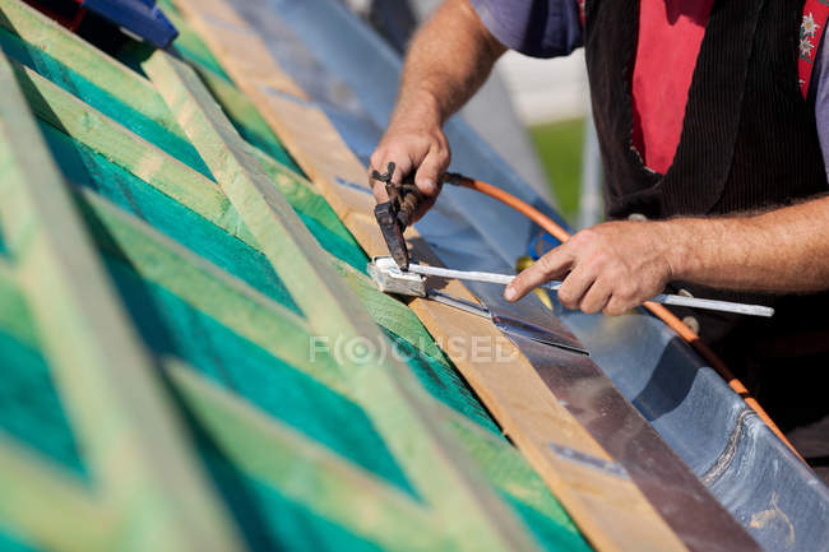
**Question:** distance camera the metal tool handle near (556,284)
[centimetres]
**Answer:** 121.4 cm.

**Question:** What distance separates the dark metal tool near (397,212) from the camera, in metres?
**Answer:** 1.228 m.

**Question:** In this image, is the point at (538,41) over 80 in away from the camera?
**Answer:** No.

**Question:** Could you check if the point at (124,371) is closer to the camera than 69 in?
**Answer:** Yes.

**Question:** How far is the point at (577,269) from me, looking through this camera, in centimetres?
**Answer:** 116.2 cm.

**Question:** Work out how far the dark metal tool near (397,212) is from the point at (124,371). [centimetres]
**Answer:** 51.0 cm.

